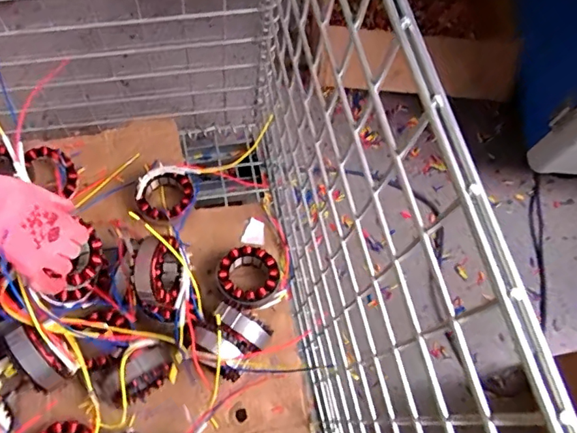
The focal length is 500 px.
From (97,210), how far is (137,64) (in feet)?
0.728

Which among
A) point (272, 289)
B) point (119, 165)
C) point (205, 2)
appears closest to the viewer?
point (205, 2)

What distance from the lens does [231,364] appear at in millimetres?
595

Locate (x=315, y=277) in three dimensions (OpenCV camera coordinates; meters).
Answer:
(0.031, 0.070, 0.570)

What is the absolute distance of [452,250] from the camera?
92.7 centimetres

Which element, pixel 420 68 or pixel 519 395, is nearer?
pixel 420 68

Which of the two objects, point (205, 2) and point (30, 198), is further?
point (205, 2)

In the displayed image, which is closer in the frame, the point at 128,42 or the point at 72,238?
the point at 72,238

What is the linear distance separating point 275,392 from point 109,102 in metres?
0.476

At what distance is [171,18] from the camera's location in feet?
1.930

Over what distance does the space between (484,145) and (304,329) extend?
0.577 metres

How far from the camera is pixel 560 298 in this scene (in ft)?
2.939

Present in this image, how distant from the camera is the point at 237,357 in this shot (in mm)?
591

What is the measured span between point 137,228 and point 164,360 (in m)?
0.220

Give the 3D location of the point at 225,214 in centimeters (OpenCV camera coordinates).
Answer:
(-9.7, -0.2, 75.8)

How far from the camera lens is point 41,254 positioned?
50.0 centimetres

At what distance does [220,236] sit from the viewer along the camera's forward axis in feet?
2.452

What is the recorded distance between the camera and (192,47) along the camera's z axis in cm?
64.7

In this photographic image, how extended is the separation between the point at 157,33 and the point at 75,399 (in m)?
0.476

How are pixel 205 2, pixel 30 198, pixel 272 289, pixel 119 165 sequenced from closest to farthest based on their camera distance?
pixel 30 198 < pixel 205 2 < pixel 272 289 < pixel 119 165

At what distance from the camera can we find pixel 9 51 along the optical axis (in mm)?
580

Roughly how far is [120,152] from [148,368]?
0.352 meters

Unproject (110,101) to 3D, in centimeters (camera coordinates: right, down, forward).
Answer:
(-26.1, -16.8, 72.1)
